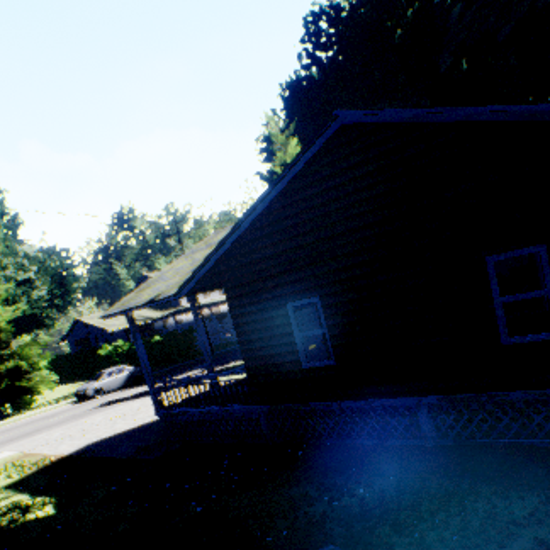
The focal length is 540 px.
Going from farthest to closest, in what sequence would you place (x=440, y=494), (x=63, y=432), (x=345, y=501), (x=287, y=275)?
(x=63, y=432) → (x=287, y=275) → (x=345, y=501) → (x=440, y=494)

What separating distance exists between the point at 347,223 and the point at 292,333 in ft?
10.1

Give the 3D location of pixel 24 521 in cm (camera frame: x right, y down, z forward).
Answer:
(-602, 596, 1283)

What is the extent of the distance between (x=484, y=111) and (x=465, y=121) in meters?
0.40

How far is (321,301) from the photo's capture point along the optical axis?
1223cm

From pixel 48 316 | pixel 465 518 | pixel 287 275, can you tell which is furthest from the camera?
pixel 48 316

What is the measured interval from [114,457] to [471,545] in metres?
13.8

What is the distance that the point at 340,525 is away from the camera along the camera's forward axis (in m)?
8.01

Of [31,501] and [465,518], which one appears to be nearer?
[465,518]

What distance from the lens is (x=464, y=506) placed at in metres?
7.52

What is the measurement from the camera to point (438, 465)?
9489mm

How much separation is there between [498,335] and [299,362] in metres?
5.03

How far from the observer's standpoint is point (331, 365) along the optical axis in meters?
12.3

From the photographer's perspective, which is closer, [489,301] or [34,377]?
[489,301]

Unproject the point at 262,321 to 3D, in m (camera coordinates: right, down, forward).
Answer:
(-0.28, 1.21, 13.67)

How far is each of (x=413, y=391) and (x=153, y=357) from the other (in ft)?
145

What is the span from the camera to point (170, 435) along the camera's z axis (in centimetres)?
1766

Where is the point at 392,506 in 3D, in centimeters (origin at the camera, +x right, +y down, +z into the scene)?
(194, 379, 827)

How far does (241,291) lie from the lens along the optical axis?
14007 mm

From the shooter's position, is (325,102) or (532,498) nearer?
(532,498)

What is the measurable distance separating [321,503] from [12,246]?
5467 centimetres

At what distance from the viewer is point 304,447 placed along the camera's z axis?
42.7 feet

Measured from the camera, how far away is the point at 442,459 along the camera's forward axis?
9.78m
